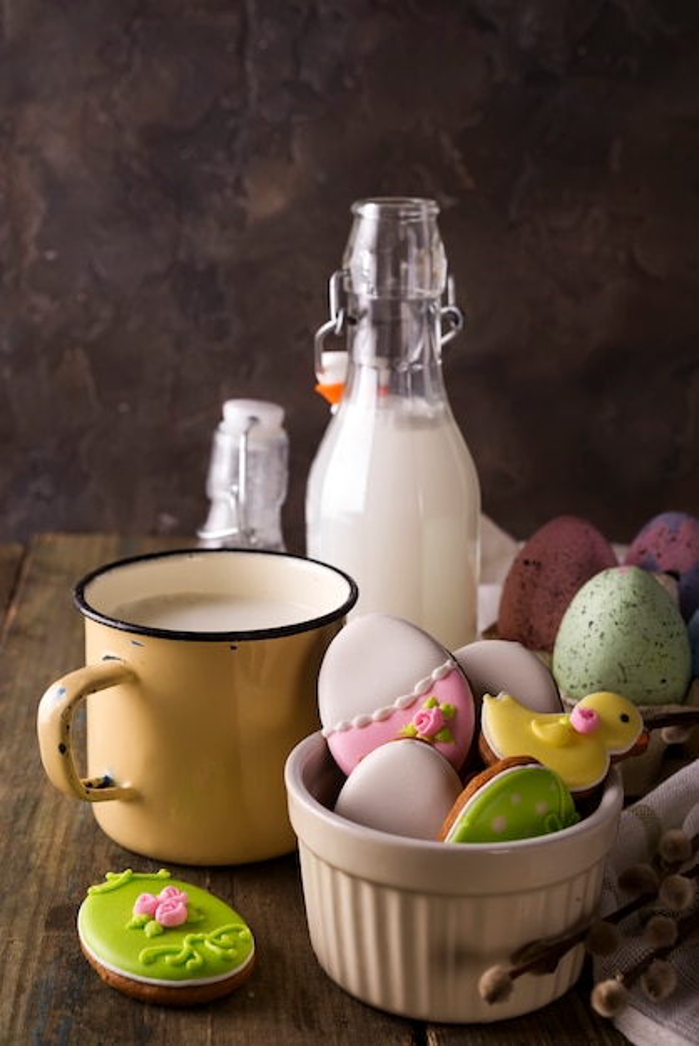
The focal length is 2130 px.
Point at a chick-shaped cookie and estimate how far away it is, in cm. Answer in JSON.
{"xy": [564, 736], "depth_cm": 58.2}
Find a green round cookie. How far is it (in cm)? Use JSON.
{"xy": [164, 938], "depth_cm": 58.4}
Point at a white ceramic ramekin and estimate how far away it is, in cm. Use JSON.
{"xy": [437, 901], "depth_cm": 55.2}
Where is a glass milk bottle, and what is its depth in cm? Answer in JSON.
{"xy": [397, 431], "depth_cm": 77.2}
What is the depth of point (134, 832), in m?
0.65
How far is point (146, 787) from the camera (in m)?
0.64
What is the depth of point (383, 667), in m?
0.62
